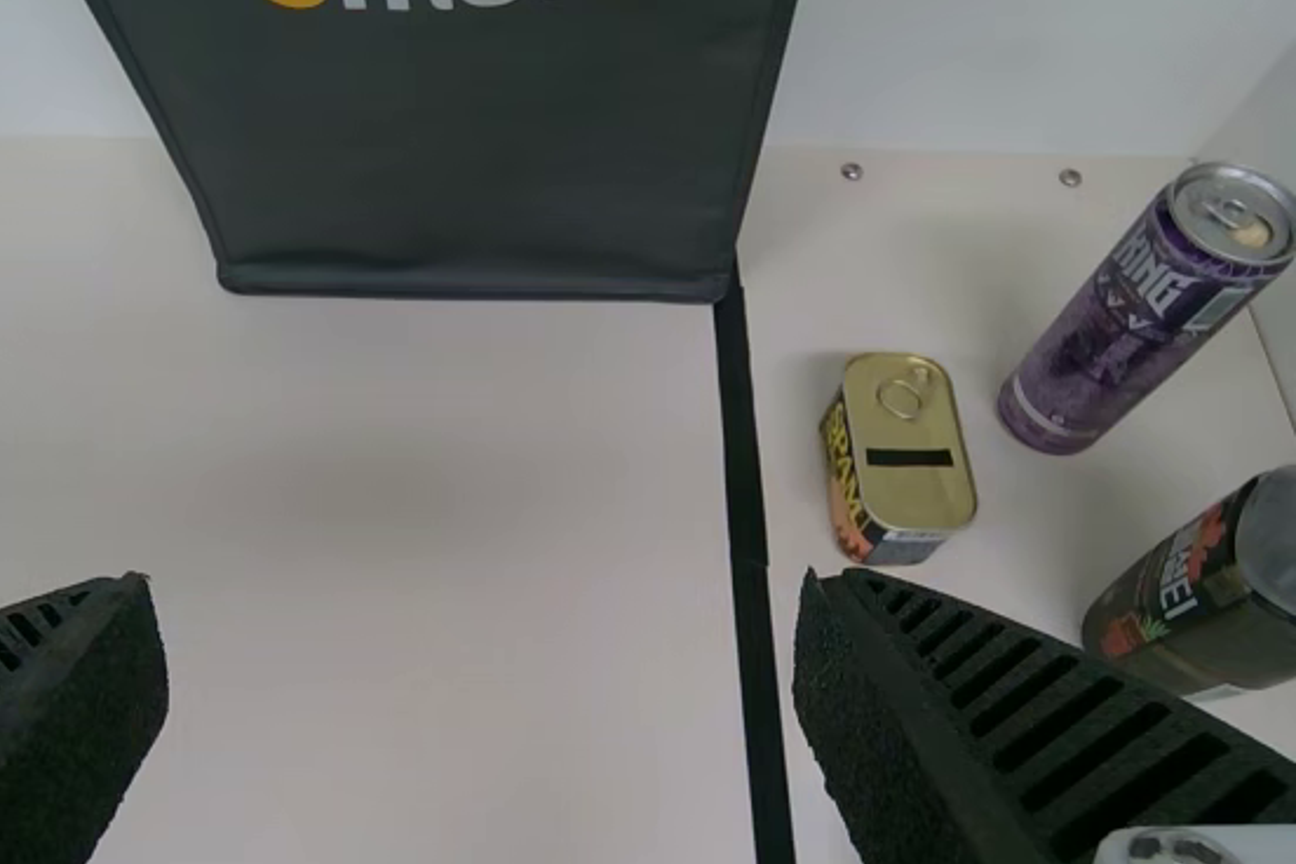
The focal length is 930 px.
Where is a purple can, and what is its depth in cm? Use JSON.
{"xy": [1215, 235], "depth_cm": 37.3}
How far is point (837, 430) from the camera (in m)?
0.48
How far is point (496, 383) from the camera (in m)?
0.51
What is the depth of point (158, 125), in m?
0.43
